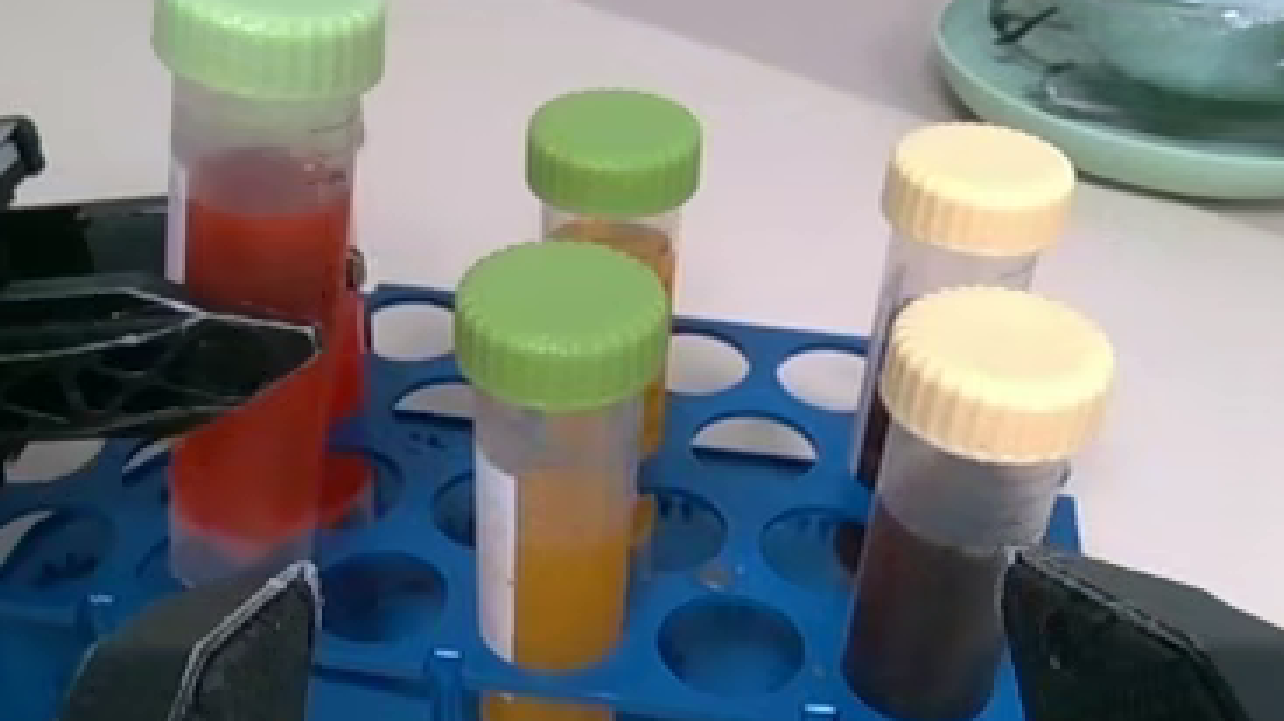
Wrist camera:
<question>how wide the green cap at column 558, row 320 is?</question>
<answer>0.033m</answer>
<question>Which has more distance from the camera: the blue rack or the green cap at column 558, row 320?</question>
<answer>the blue rack</answer>
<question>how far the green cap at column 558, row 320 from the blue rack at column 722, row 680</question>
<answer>0.086m</answer>
